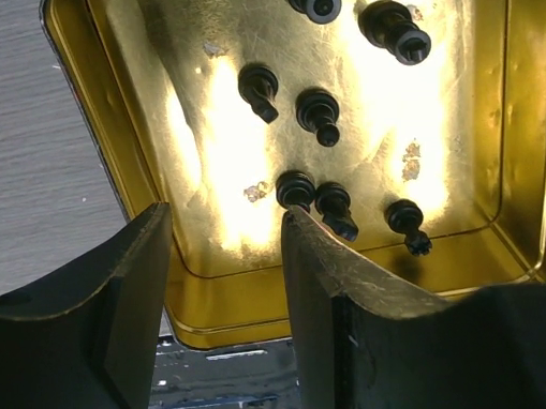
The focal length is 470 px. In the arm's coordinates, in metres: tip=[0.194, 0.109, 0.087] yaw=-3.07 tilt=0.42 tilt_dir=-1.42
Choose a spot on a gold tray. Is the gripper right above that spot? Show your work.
Gold tray: pixel (173, 13)
Going straight down, the gripper lands at: (231, 124)
Gap right in the image ~ -0.024 m
Gap up in the image ~ 0.051 m
Image right, in the arm's axes = (cos(yaw), sin(yaw)) = (cos(-3.07), sin(-3.07)) = (-0.997, -0.072)
Image up, in the arm's axes = (-sin(yaw), cos(yaw)) = (0.072, -0.997)
Move = gap right * image right + gap up * image up = -0.024 * (-0.997, -0.072) + 0.051 * (0.072, -0.997) = (0.028, -0.049) m
Goal = tip + move = (0.194, 0.109) + (0.028, -0.049) = (0.222, 0.060) m
Length of the move = sqrt(0.028**2 + (-0.049)**2) = 0.056 m
Lined up (within 0.02 m)? 0.056 >= 0.02, so no
